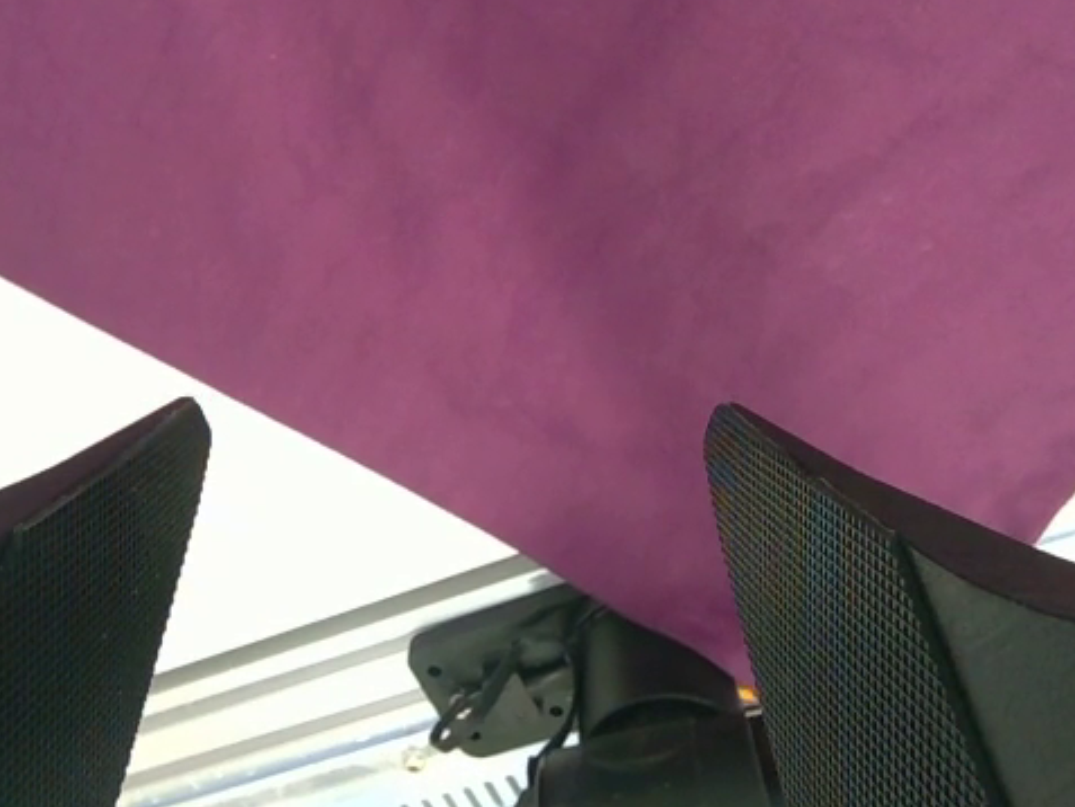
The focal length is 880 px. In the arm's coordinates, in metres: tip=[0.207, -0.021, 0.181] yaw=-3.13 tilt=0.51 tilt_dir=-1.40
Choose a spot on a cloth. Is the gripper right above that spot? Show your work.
Cloth: pixel (503, 109)
Going straight down, the gripper lands at: (503, 178)
Error right in the picture ≈ -0.001 m
Error up in the picture ≈ 0.024 m
Picture right, in the arm's axes = (cos(yaw), sin(yaw)) = (cos(-3.13), sin(-3.13)) = (-1.000, -0.012)
Picture up, in the arm's axes = (-sin(yaw), cos(yaw)) = (0.012, -1.000)
Move = error right × picture right + error up × picture up = -0.001 × (-1.000, -0.012) + 0.024 × (0.012, -1.000) = (0.001, -0.024) m
Goal = tip + move = (0.207, -0.021) + (0.001, -0.024) = (0.208, -0.045) m
Distance to move = √(0.001² + (-0.024)²) = 0.024 m
Lined up (within 0.02 m)? 0.024 ≥ 0.02, so no
